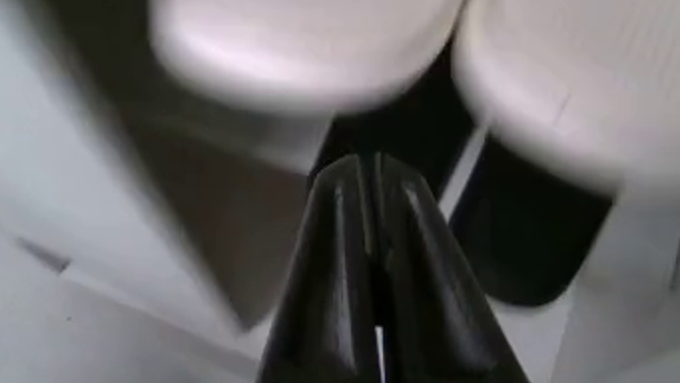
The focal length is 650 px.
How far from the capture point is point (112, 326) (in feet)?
2.440

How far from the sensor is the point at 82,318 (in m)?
0.750

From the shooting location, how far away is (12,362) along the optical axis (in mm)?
749

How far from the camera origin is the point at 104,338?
2.432ft
